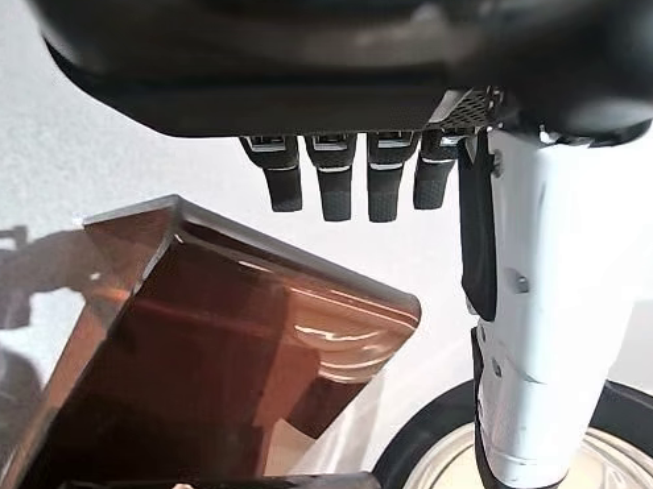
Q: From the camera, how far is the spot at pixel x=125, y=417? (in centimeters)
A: The camera is 33.5 centimeters from the spot at pixel x=125, y=417.
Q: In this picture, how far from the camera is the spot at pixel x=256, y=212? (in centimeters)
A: I'd say 75.1 centimeters.
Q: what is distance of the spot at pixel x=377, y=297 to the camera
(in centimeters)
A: Somewhere near 36.0 centimeters.
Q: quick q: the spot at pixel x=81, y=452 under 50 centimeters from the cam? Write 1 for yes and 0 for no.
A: 1
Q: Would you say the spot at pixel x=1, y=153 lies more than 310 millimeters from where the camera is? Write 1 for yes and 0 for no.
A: 1
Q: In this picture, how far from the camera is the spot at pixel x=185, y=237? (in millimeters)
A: It's about 258 millimeters away.
